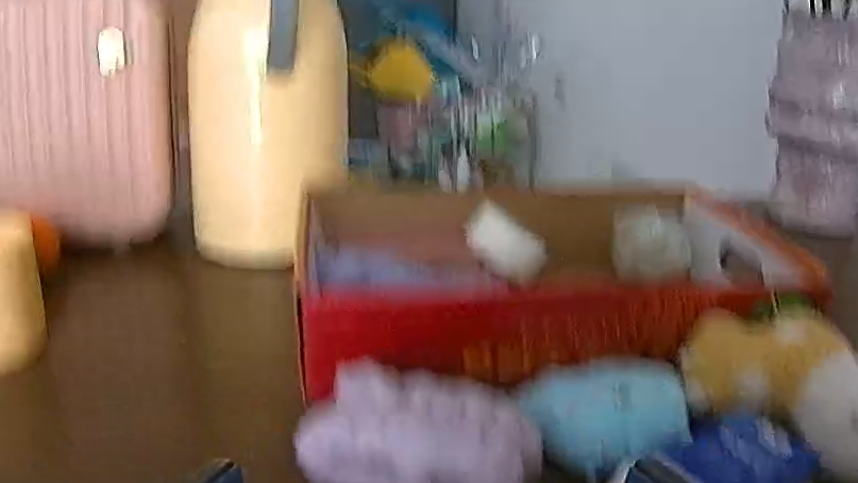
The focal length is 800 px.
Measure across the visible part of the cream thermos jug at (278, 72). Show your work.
Real size ≈ 13.3 cm
Edge pixels: (189, 74), (347, 72)
Size in pixels = √((347 - 189)² + (74 - 72)²) = 158 px
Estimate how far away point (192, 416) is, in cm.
42.8
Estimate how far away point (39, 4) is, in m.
0.58
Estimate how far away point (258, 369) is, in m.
0.48
